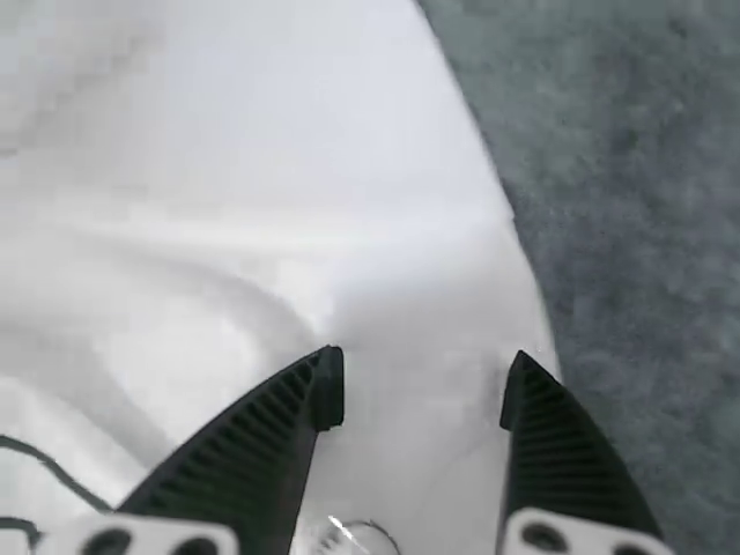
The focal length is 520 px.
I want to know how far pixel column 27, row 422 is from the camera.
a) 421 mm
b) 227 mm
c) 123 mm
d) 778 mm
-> c) 123 mm
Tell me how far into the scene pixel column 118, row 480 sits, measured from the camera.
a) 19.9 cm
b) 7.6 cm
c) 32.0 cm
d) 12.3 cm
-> d) 12.3 cm
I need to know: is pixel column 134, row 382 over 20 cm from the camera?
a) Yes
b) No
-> b) No
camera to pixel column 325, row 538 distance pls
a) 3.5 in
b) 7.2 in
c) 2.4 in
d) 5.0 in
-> d) 5.0 in
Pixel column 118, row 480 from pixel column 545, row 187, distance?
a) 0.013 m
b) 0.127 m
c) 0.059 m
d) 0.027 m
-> b) 0.127 m
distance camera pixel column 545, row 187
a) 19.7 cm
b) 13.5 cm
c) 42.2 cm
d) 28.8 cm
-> b) 13.5 cm
